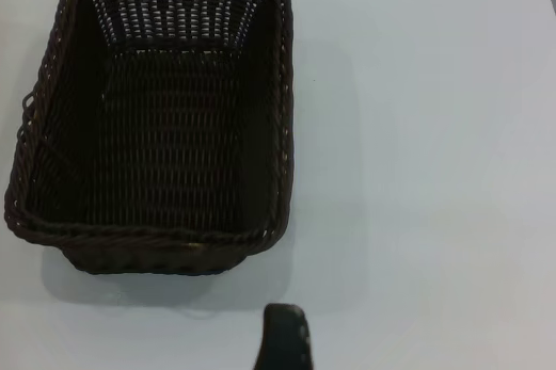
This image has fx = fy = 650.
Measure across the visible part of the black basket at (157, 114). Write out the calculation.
Actual size ≈ 20.7 cm
Opposite edges: (32, 90), (292, 140)
Size in pixels = √((292 − 32)² + (140 − 90)²) = 265 px
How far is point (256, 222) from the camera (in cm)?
47.0
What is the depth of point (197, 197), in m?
0.551
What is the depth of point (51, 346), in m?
0.490
